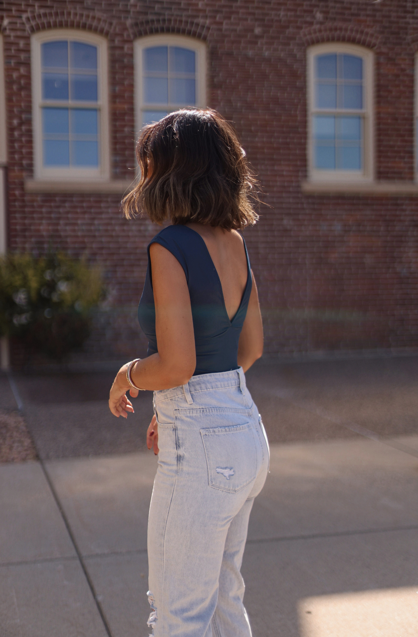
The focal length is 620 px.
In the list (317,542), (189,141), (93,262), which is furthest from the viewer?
(93,262)

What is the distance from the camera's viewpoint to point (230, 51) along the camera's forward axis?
29.7 feet

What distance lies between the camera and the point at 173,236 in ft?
5.28

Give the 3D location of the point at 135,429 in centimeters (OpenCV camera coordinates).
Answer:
(-65, 99, 547)

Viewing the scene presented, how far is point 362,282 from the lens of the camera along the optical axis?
9.77 meters

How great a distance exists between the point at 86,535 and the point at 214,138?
2409 mm

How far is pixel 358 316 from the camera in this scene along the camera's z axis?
32.2 feet

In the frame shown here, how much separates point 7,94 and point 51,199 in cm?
152

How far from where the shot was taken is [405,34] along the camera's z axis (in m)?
9.65

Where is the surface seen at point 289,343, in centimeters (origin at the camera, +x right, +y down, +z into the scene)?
(124, 39, 956)

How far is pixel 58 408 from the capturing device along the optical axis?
6266 mm

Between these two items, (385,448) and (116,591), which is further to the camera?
(385,448)

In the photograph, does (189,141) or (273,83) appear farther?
(273,83)

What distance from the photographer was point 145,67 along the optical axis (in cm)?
895

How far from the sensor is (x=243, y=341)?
81.0 inches

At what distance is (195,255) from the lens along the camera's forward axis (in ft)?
5.28

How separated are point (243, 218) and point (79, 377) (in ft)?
21.4

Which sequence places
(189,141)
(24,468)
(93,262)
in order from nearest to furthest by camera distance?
(189,141)
(24,468)
(93,262)

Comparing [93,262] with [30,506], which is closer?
[30,506]

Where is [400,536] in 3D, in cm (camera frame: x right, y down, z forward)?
(104, 118, 335)

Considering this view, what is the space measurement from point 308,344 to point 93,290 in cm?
353

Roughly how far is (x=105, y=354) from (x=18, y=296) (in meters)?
1.56

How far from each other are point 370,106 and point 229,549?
30.2 ft
